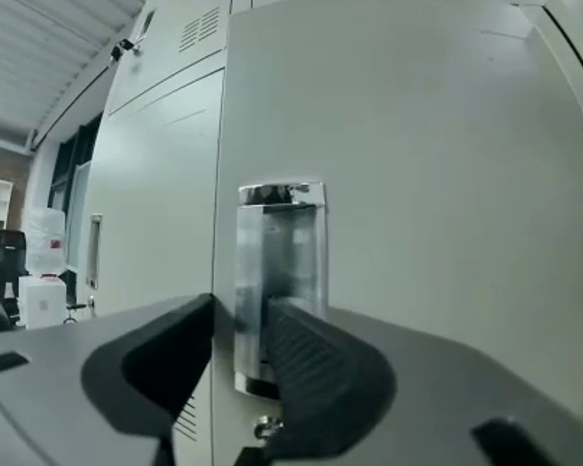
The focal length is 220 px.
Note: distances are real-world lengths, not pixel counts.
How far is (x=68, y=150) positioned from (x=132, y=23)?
237.0cm

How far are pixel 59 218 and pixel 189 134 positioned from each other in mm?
1612

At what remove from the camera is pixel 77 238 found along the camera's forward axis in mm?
1738

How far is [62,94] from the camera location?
142.2 centimetres

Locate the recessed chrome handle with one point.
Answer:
[280, 270]

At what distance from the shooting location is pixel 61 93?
139.5 cm

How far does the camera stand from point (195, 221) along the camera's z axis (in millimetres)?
173

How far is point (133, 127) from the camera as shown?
0.22 metres

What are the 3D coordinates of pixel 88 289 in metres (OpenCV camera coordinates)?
(-0.284, 0.098, 0.234)

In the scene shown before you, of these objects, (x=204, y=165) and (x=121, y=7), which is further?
(x=121, y=7)

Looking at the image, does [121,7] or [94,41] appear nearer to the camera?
[121,7]

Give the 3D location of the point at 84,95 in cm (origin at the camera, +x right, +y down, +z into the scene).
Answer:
(-219.5, -142.5, 136.8)

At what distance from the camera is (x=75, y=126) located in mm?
1817

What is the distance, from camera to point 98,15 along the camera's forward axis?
74.5cm

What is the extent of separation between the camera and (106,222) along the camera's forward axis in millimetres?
224

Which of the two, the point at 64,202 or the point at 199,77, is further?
the point at 64,202

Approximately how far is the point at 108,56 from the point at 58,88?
123.8cm

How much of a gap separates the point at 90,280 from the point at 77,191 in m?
2.82
